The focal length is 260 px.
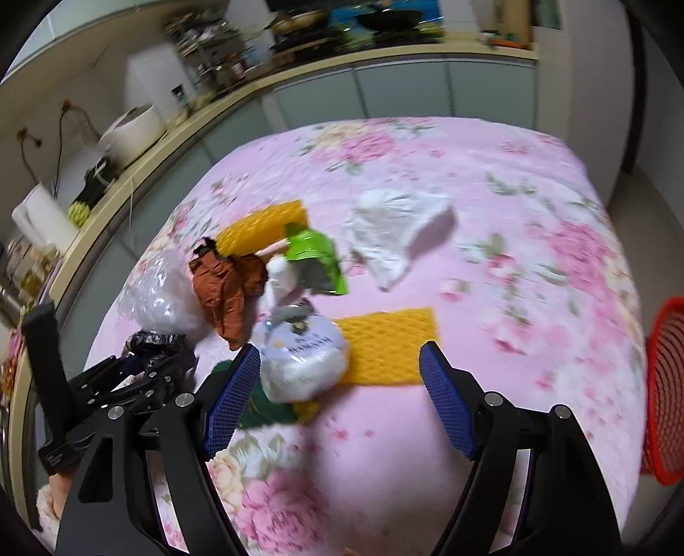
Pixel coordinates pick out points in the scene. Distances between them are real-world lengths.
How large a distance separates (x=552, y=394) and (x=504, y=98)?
110.8cm

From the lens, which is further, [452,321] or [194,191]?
[194,191]

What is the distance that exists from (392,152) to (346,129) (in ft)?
0.400

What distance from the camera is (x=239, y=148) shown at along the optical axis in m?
0.468

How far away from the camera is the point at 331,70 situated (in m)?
0.789

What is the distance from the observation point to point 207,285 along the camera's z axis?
0.204m

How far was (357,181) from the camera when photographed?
0.290 meters

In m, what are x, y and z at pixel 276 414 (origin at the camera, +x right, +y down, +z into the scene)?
(-0.038, 0.081, 0.142)

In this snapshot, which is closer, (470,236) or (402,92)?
(470,236)

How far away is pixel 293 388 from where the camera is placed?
0.418 ft

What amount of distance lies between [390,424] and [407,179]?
241mm

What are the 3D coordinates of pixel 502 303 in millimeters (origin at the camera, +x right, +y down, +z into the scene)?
(115, 16, 161)

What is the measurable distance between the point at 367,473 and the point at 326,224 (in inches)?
8.67

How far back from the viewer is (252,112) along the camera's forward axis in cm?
90.0

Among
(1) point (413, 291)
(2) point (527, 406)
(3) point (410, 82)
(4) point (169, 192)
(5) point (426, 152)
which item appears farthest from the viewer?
(3) point (410, 82)

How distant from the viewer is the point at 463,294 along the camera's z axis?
0.174 metres

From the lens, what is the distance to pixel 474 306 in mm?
167

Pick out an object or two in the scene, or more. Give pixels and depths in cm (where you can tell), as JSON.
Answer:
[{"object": "white plastic bag", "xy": [393, 235], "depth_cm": 19.7}, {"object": "red mesh basket", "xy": [663, 385]}, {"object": "tissue pack", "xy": [304, 359], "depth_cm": 13.1}, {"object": "yellow foam net", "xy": [385, 347]}]
